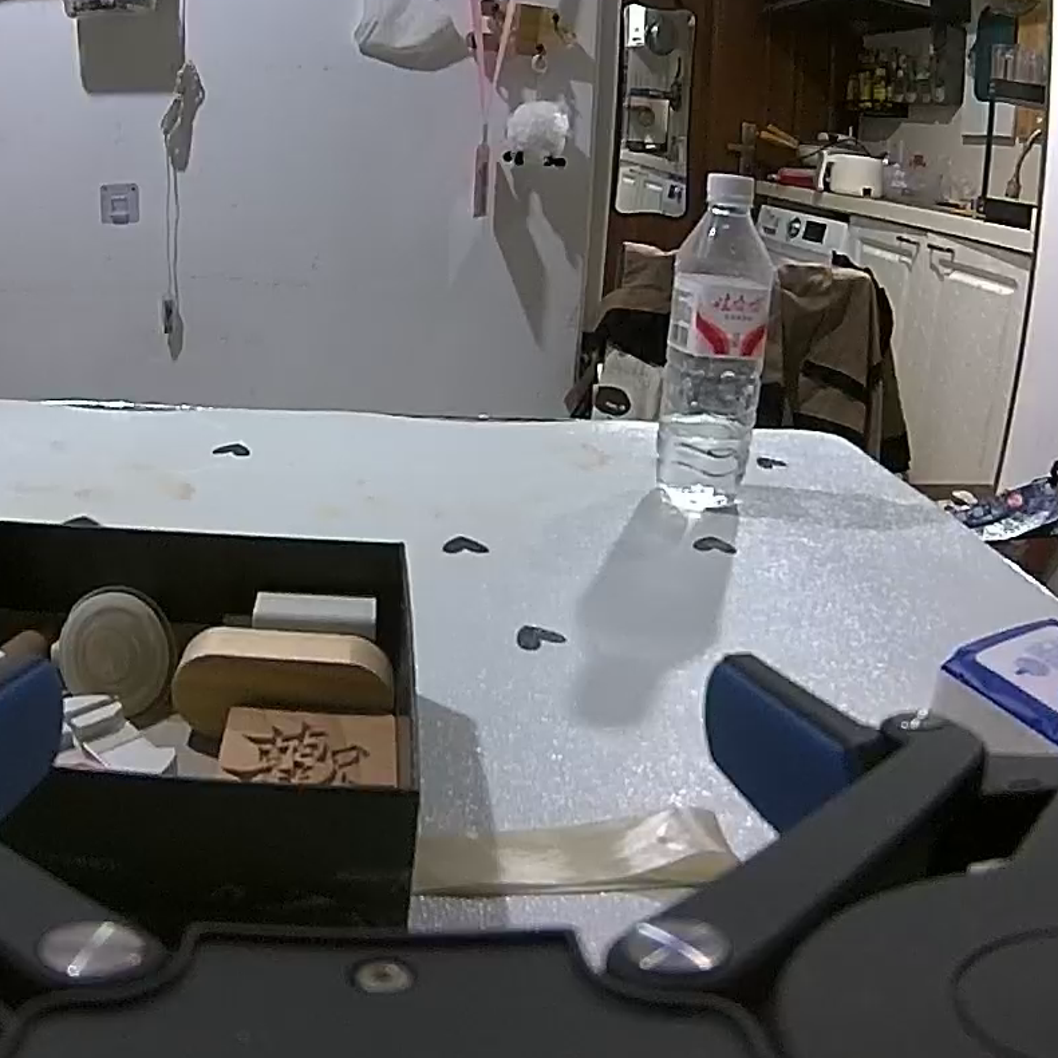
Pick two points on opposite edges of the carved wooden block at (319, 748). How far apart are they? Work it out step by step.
True span ≈ 6.5 cm
Opposite edges: (220, 744), (399, 752)
Span in pixels = √((399 − 220)² + (752 − 744)²) = 179 px
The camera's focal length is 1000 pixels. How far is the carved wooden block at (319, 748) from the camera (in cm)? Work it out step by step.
Depth = focal length × true span ÷ span in pixels = 1000 × 6.5 ÷ 179 = 36.3 cm
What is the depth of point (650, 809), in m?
0.347
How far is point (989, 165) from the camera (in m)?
2.468
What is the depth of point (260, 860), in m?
0.259
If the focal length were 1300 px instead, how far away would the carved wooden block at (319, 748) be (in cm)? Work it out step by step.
Depth = focal length × true span ÷ span in pixels = 1300 × 6.5 ÷ 179 = 47.2 cm
